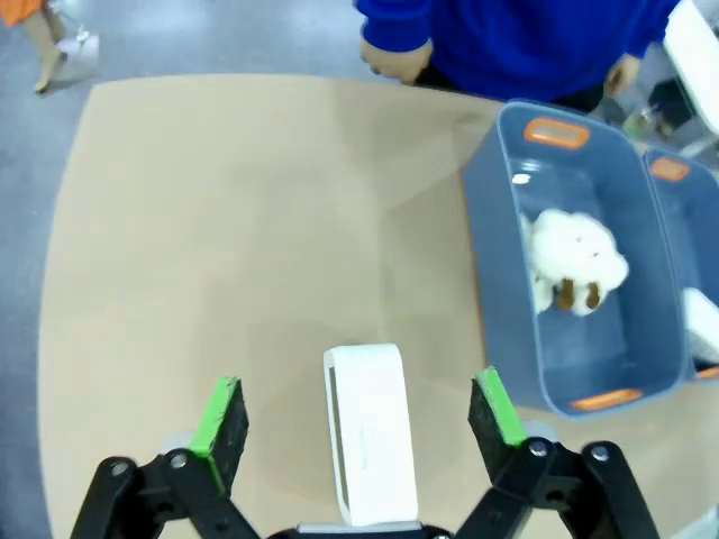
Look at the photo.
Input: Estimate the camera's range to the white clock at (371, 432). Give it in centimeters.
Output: 26.1 cm.
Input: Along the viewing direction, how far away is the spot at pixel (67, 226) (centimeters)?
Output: 31.9 cm.
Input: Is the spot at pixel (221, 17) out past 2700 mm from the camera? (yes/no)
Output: No.
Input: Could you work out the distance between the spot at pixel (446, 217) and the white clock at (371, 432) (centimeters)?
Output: 22.4 cm.
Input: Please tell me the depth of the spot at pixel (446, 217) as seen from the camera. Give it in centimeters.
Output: 39.3 cm.
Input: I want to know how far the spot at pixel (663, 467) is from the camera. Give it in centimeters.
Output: 37.6 cm.
